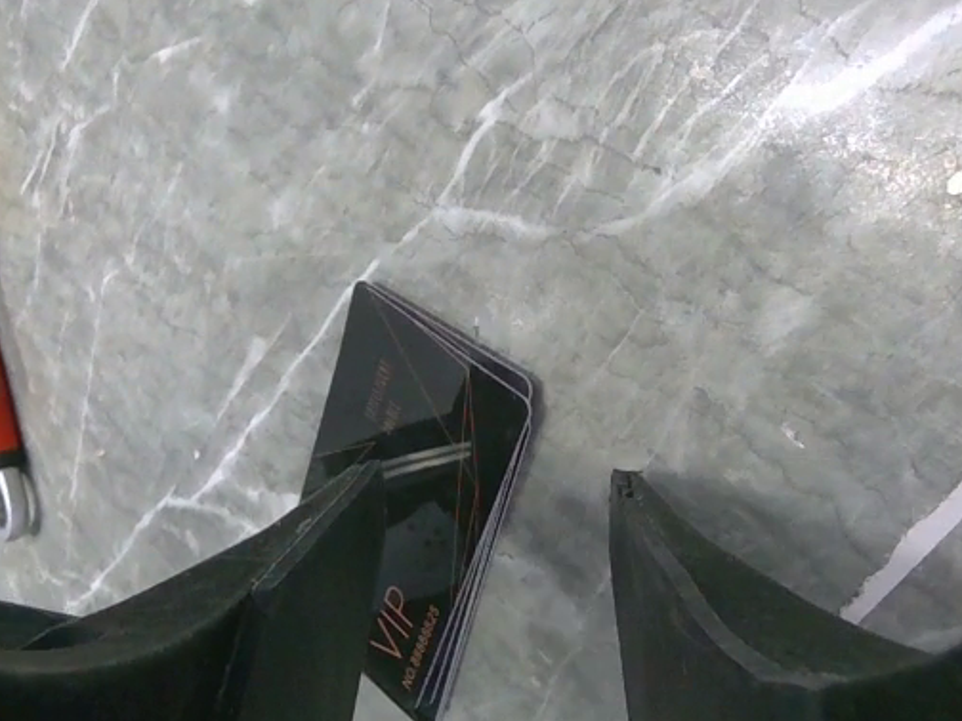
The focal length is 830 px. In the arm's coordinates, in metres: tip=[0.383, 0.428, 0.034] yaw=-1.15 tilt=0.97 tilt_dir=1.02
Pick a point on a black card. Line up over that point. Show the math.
Black card: pixel (428, 405)
Spot straight below the gripper: (555, 467)
Offset right in the picture ≈ -0.033 m
Offset up in the picture ≈ 0.009 m
Picture right, in the arm's axes = (cos(yaw), sin(yaw)) = (cos(-1.15), sin(-1.15)) = (0.408, -0.913)
Picture up, in the arm's axes = (-sin(yaw), cos(yaw)) = (0.913, 0.408)
Move = offset right × picture right + offset up × picture up = -0.033 × (0.408, -0.913) + 0.009 × (0.913, 0.408) = (-0.005, 0.034) m
New position = tip + move = (0.383, 0.428) + (-0.005, 0.034) = (0.378, 0.462) m
Distance to move = √((-0.005)² + 0.034²) = 0.034 m
Lined up to begin with (within 0.02 m)? 0.034 ≥ 0.02, so no
